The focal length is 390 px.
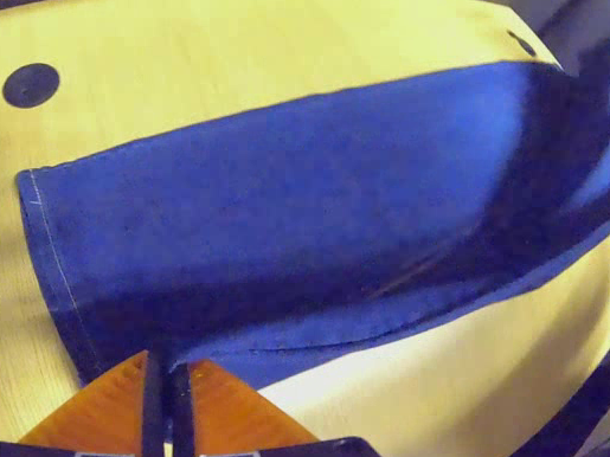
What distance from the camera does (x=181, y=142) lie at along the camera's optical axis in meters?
0.262

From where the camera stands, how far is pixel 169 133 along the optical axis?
10.28 inches

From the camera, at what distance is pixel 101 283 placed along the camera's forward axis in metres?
0.217

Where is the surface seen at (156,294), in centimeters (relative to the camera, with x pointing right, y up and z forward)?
(-9.3, -5.1, 23.0)

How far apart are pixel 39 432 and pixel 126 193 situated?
203mm

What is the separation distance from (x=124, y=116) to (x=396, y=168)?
9.33 inches

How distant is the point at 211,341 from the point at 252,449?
0.521 ft

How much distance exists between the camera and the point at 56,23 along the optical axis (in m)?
0.244

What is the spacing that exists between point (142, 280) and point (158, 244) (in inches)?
1.16

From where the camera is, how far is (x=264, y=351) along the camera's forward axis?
9.53 inches

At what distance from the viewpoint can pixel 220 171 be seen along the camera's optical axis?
268mm

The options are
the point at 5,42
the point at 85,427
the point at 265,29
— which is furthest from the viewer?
the point at 265,29

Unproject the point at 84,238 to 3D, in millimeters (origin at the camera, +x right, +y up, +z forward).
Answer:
(-143, -11, 219)

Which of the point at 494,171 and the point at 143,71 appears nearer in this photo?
the point at 143,71

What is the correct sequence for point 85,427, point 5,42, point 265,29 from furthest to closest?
point 265,29 → point 5,42 → point 85,427

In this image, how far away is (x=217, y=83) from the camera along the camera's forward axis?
29.6cm

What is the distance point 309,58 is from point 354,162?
13.7 cm

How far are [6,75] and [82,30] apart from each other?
0.289 feet

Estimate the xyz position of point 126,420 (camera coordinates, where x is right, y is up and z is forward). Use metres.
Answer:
(-0.043, -0.062, 0.084)

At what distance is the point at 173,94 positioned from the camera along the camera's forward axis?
27.5 centimetres

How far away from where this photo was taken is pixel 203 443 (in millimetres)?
80

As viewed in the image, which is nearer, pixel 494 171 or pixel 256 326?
pixel 256 326
